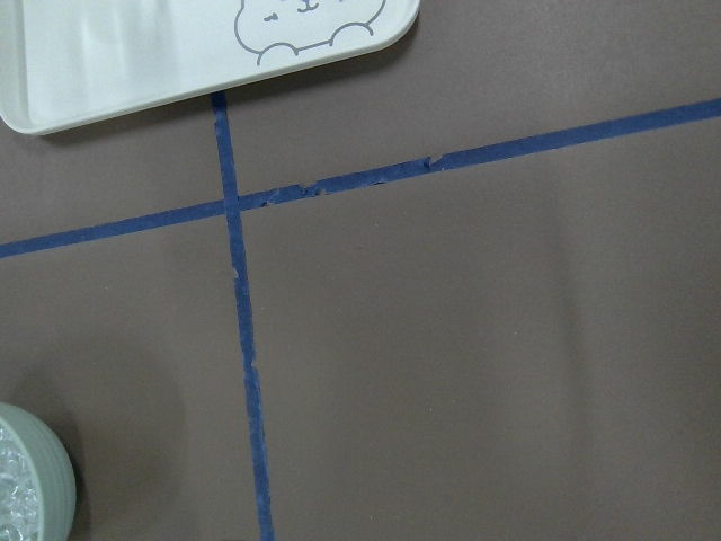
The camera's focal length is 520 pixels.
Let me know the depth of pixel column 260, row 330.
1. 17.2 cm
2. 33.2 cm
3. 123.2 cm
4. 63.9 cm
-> 2
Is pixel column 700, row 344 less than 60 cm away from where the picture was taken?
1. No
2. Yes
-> 2
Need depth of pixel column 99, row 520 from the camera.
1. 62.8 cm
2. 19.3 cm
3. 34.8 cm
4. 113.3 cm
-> 3
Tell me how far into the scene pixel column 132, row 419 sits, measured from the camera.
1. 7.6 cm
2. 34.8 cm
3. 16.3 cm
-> 2
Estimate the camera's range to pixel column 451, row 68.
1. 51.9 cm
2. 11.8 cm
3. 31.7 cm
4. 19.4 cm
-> 3
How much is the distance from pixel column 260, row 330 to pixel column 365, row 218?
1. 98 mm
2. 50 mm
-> 1
